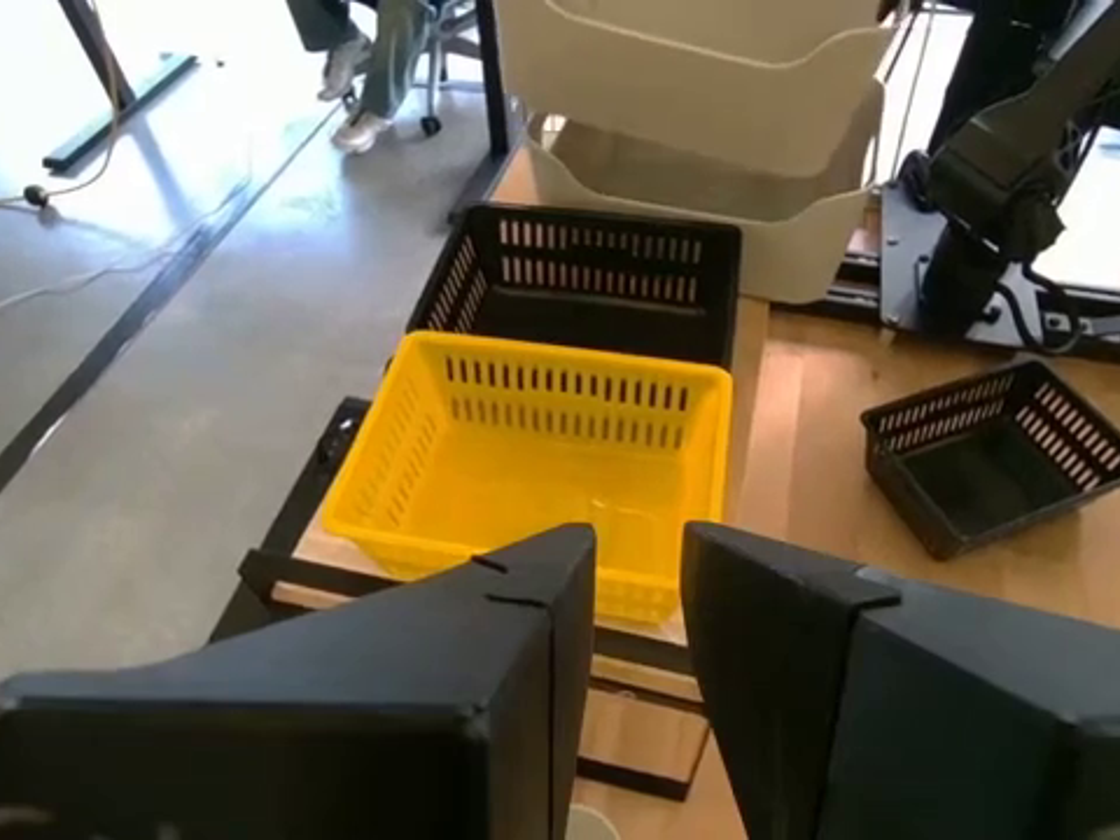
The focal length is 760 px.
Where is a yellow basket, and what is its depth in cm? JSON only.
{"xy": [526, 435], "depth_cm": 39.2}
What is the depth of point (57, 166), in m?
2.767
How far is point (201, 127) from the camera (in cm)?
298.8
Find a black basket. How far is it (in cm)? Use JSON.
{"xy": [992, 451], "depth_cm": 58.5}
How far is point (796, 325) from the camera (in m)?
0.698
